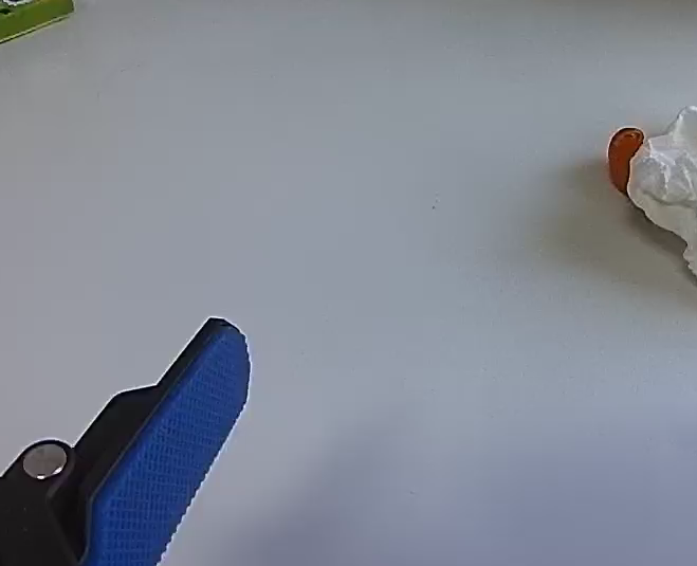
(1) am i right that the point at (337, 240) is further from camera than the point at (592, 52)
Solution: No.
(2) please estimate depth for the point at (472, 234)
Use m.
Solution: 0.257m.
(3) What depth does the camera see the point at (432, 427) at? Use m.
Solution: 0.202m.
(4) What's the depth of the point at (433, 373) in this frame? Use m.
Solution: 0.215m.
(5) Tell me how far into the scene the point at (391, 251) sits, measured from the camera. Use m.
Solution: 0.256m.
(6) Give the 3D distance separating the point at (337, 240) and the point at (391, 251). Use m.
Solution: 0.023m.
